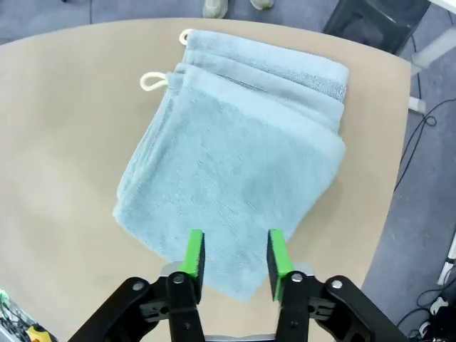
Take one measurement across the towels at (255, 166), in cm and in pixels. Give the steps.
True span ~ 17.9 cm
Edge pixels: (152, 121), (320, 195)
Span in pixels = sqrt((320 - 152)**2 + (195 - 121)**2) = 184 px
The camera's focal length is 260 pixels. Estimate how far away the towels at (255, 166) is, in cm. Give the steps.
Depth = focal length * true span / span in pixels = 260 * 17.9 / 184 = 25.3 cm
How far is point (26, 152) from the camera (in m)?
0.347
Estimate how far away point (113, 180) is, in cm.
30.5
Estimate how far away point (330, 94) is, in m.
0.224
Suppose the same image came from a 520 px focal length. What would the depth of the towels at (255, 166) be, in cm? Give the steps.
Depth = focal length * true span / span in pixels = 520 * 17.9 / 184 = 50.6 cm
